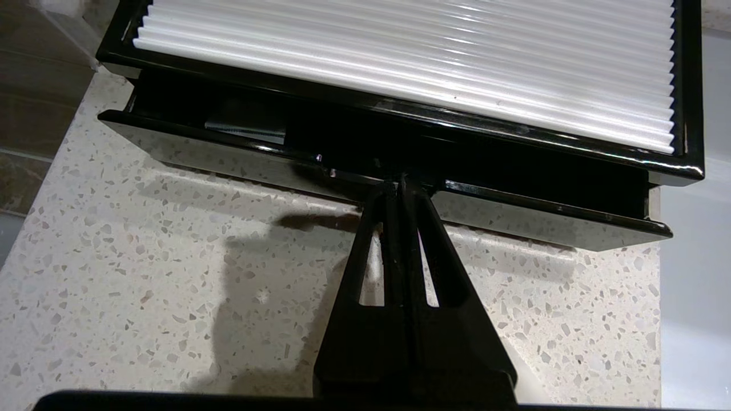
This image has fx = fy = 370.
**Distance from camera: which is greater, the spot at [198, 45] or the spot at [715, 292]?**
the spot at [715, 292]

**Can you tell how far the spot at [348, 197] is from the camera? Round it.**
about 7 inches

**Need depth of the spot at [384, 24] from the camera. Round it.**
about 5 inches

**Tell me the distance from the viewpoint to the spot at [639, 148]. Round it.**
about 5 inches

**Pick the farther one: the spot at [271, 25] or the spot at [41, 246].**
the spot at [41, 246]

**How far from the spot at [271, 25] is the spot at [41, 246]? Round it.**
about 6 inches

